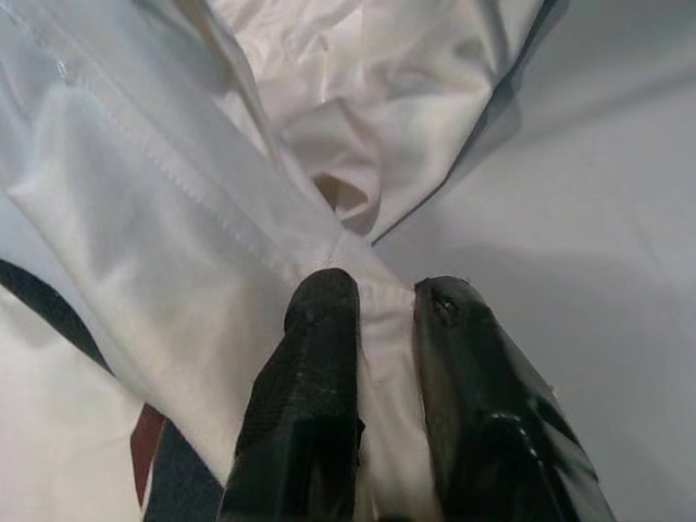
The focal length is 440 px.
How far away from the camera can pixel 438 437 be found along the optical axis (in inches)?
2.81

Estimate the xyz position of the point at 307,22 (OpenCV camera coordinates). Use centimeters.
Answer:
(-2.5, -13.6, 24.2)

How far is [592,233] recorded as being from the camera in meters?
0.125

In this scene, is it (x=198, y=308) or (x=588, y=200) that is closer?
(x=198, y=308)

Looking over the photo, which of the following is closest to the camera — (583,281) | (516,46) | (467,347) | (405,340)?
(467,347)

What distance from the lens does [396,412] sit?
8.4 cm

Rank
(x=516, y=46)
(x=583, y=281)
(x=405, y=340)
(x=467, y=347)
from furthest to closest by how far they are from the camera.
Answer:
(x=516, y=46)
(x=583, y=281)
(x=405, y=340)
(x=467, y=347)

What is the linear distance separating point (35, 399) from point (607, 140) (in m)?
0.219

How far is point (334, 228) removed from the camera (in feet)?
0.444

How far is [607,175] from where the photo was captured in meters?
0.130

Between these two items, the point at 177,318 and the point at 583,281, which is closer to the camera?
the point at 177,318

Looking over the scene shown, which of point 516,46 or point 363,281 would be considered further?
point 516,46

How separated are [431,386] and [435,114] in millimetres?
113

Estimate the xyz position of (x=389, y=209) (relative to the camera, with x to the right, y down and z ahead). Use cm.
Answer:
(1.3, -2.0, 15.4)

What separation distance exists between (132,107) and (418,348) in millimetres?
88

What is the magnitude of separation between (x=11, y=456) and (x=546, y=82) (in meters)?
0.226

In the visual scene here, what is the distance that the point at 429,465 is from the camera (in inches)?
3.01

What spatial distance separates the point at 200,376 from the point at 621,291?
106 millimetres

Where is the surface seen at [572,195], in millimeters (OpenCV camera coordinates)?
(67, -22, 133)

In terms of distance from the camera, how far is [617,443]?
10.0cm

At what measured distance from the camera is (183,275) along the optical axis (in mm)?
100

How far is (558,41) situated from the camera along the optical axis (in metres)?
0.157

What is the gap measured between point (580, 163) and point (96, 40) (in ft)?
0.453
